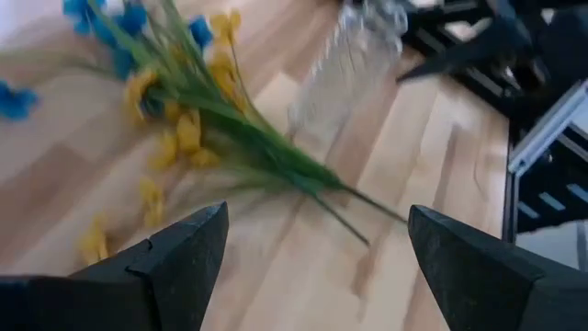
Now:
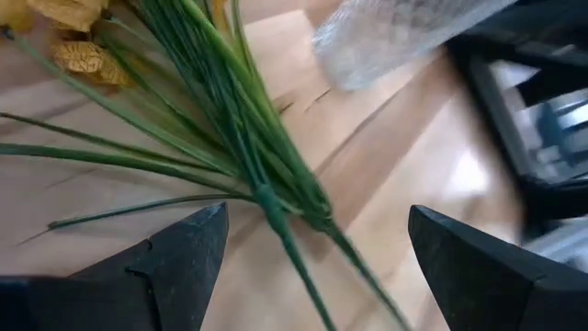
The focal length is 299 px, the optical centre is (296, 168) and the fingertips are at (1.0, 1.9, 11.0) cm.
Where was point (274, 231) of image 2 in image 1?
[313, 199]
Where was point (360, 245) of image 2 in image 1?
[366, 191]
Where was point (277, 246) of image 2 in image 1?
[318, 207]
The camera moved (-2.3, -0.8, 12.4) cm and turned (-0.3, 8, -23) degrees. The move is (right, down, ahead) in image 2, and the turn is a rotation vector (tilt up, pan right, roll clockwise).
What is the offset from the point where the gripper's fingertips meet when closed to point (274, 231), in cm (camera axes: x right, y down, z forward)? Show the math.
In image 1: (313, 199)
Lens distortion: small
Without the rotation = (313, 199) rotated by (0.3, -8, 23) degrees = (259, 193)
Parallax in y = 193 − 231 = -38 px
Pixels from centre = 193 − 168 = 25 px
Depth = (focal length × move down − pixels from centre × move ahead) ÷ parallax = (299 × (-0.8) − 25 × 12.4) ÷ (-38) = (-239.2 − 310) ÷ (-38) = -549.2 ÷ (-38) = 14.5 cm
Right of the camera = (x − centre x) × depth ÷ focal length = (274 − 296) × 14.5 ÷ 299 = -1.1 cm
Down from the camera = (y − centre y) × depth ÷ focal length = (231 − 168) × 14.5 ÷ 299 = 3.1 cm
From the fingertips = (right, down, depth) − fingertips = (-1.1, 3.1, 14.5) − (1.0, 1.9, 11.0) = (-2.1, 1.2, 3.5) cm
Between the fingers? no
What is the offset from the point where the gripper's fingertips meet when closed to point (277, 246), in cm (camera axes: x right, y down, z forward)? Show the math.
In image 1: (318, 207)
Lens distortion: small
Without the rotation = (318, 207) rotated by (0.3, -8, 23) degrees = (261, 203)
Parallax in y = 203 − 246 = -43 px
Pixels from centre = 203 − 168 = 35 px
Depth = (focal length × move down − pixels from centre × move ahead) ÷ parallax = (299 × (-0.8) − 35 × 12.4) ÷ (-43) = (-239.2 − 434) ÷ (-43) = -673.2 ÷ (-43) = 15.7 cm
Right of the camera = (x − centre x) × depth ÷ focal length = (277 − 296) × 15.7 ÷ 299 = -1.0 cm
Down from the camera = (y − centre y) × depth ÷ focal length = (246 − 168) × 15.7 ÷ 299 = 4.1 cm
From the fingertips = (right, down, depth) − fingertips = (-1.0, 4.1, 15.7) − (1.0, 1.9, 11.0) = (-2.0, 2.2, 4.7) cm
Between the fingers? no
